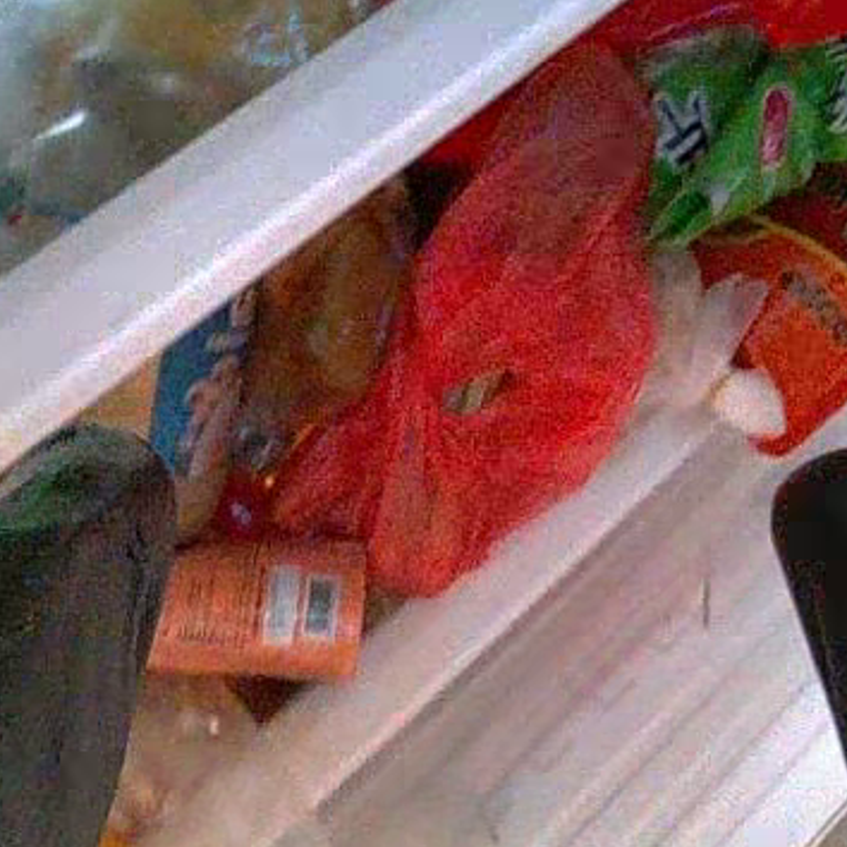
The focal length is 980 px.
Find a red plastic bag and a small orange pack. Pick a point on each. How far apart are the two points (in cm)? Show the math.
Red plastic bag: at (513, 324), depth: about 30.6 cm
Small orange pack: at (257, 611), depth: about 29.9 cm
Gap in the image plane: about 11.9 cm
Depth gap = 30.6 - 29.9 = 0.7 cm
Distance = sqrt(gap in the image plane^2 + depth gap^2) = sqrt(11.9^2 + 0.7^2) = 11.9 cm
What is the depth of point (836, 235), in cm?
38.8
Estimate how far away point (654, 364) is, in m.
0.337
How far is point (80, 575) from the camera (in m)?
0.073
